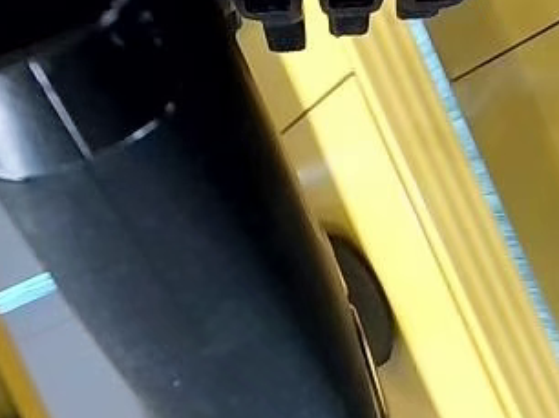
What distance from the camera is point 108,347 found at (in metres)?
0.072

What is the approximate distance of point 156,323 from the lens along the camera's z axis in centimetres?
6.8

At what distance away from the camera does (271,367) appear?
75 mm

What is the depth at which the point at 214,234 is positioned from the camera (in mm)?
64

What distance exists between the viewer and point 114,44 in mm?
52

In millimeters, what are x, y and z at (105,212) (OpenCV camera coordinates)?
(-18, 0, 58)

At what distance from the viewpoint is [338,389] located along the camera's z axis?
0.084 m

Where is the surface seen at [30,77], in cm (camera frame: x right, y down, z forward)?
(-2.3, -1.2, 5.1)

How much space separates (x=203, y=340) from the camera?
0.229ft

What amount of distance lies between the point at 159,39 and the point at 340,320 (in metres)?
0.048

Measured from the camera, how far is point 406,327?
17.22 inches

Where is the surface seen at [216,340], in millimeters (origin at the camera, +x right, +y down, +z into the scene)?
(-8, 16, 70)

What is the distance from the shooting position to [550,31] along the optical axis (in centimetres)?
66.2
